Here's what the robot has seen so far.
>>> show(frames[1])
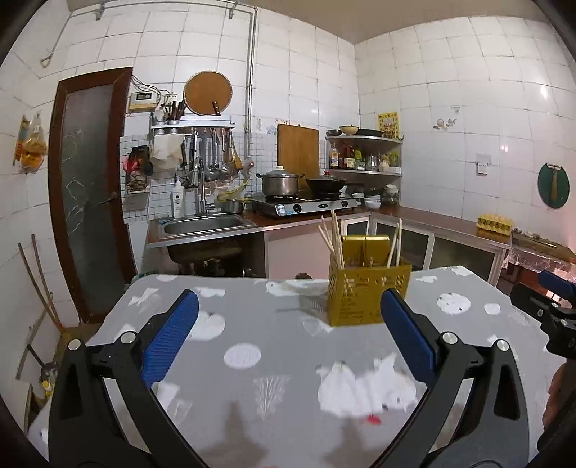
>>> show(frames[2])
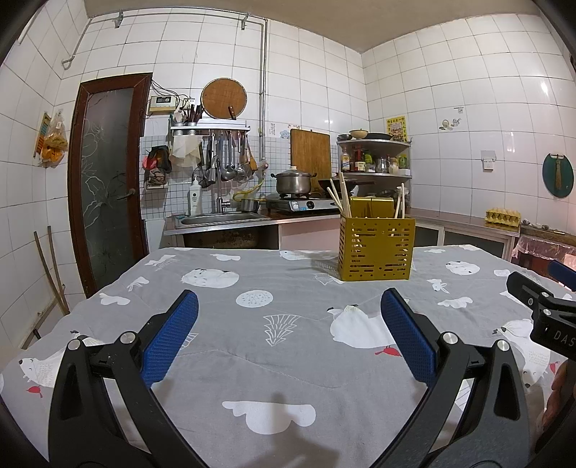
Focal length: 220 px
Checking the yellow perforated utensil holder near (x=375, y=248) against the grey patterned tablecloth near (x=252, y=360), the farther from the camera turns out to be the yellow perforated utensil holder.
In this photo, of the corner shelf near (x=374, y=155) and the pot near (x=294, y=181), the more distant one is the corner shelf.
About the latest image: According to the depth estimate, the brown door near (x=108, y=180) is one hundred seventeen centimetres from the camera.
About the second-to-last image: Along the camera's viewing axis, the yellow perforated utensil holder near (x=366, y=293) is thirty-eight centimetres out.
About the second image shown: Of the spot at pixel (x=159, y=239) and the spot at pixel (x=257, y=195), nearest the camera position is the spot at pixel (x=159, y=239).
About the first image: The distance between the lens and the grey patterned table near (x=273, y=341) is thirty-six centimetres.
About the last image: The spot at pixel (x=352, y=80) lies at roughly two hundred seven centimetres from the camera.
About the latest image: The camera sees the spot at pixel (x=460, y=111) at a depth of one hundred thirty-one centimetres.
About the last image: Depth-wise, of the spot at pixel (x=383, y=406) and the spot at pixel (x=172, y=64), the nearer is the spot at pixel (x=383, y=406).
